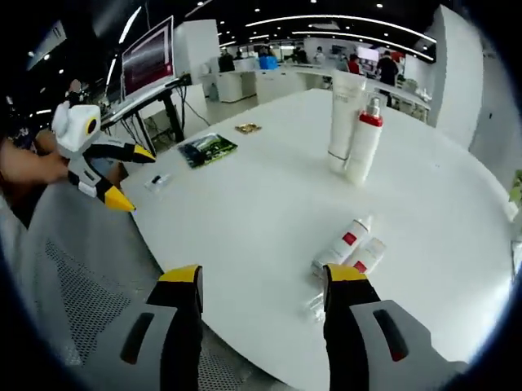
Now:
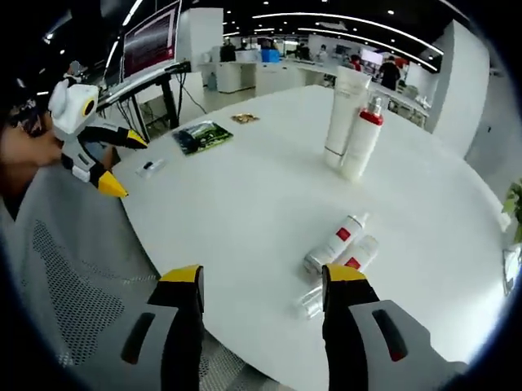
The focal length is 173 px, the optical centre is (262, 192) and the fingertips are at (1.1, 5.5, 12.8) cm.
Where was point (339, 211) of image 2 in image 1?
[344, 215]
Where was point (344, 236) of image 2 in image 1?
[350, 240]
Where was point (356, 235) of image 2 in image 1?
[362, 239]
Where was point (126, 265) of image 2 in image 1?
[138, 277]
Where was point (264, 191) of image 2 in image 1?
[271, 200]
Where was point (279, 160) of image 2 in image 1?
[284, 168]
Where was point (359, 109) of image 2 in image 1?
[358, 112]
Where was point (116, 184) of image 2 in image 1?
[122, 199]
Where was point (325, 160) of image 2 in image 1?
[329, 165]
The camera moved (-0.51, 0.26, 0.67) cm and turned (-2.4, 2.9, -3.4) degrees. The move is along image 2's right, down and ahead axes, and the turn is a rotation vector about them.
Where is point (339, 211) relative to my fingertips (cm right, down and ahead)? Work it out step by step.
In image 1: (344, 215)
Lens distortion: small
Corrected for the turn = (344, 215) rotated by (2.4, -2.9, 3.4) degrees = (332, 212)
Parallax in x = 332 − 339 = -7 px, too small to triangulate
Estimated depth ≈ 23.9 cm
Right of the camera ≈ 11.5 cm
Down from the camera ≈ 2.9 cm
From the fingertips = (right, down, depth) − fingertips = (11.5, 2.9, 23.9) − (1.1, 5.5, 12.8) = (10.4, -2.6, 11.1) cm
Between the fingers? no
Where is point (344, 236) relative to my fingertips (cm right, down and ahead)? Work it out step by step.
In image 1: (350, 240)
Lens distortion: too large to triangulate
Estimated depth ≈ 17.8 cm
Right of the camera ≈ 9.4 cm
Down from the camera ≈ 5.1 cm
From the fingertips = (right, down, depth) − fingertips = (9.4, 5.1, 17.8) − (1.1, 5.5, 12.8) = (8.3, -0.4, 5.0) cm
Between the fingers? no
